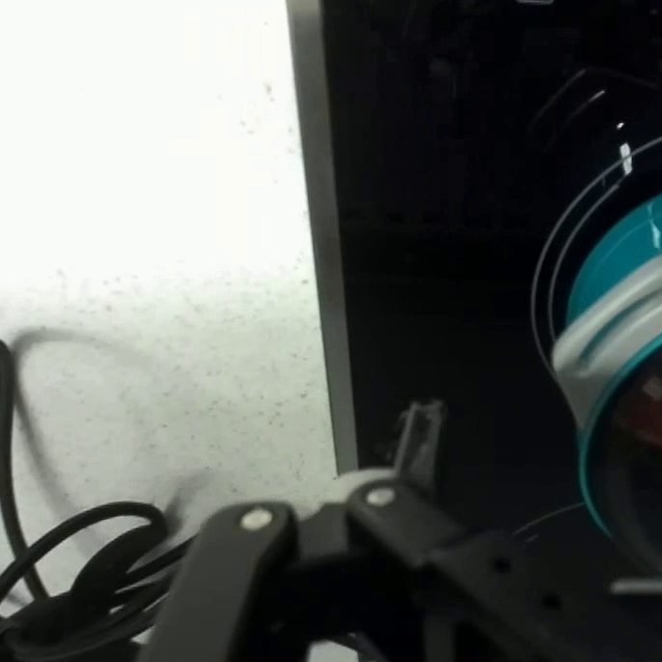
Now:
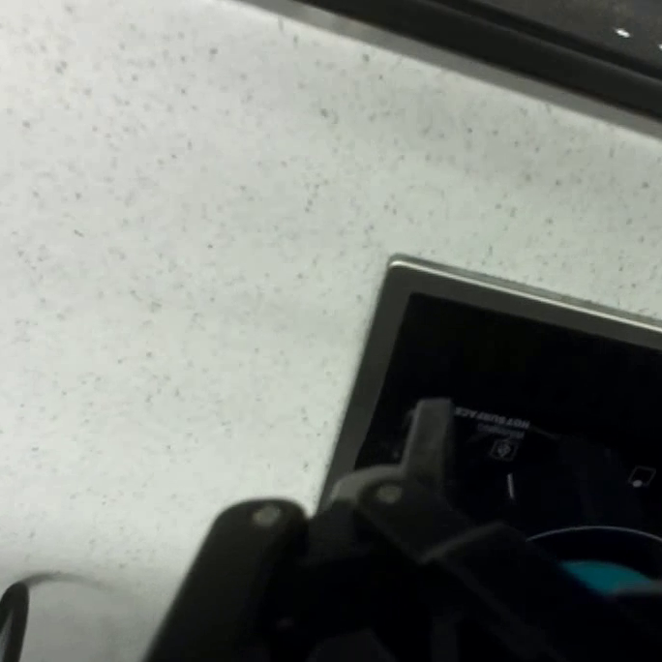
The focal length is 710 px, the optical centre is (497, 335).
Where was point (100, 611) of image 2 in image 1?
[113, 382]
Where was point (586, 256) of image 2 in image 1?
out of view
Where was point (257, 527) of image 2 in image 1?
on the gripper
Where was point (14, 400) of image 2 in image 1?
out of view
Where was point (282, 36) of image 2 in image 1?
out of view
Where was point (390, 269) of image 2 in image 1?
out of view
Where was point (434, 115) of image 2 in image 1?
out of view
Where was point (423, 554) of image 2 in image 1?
on the gripper
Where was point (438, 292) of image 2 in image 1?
out of view
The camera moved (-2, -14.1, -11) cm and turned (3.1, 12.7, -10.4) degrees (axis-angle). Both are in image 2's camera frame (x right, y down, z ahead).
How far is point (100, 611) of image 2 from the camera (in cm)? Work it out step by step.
Same point in image 1: (113, 382)
Lens distortion: small
With the camera's turn undone = (113, 382) rotated by (-3.1, -12.7, 10.4) degrees = (-130, 334)
Disparity in y = 334 - 611 = -277 px
Pixels from centre = 334 - 335 = -1 px
Depth = (focal length × move down - pixels from centre × move ahead) / disparity = (710 × (-14.1) - (-1) × (-11)) / (-277) = (-10011 - 11) / (-277) = -10022 / (-277) = 36.2 cm
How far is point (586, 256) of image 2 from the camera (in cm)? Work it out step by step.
Same point in image 1: out of view, so can't triangulate
Depth ≈ 27.2 cm
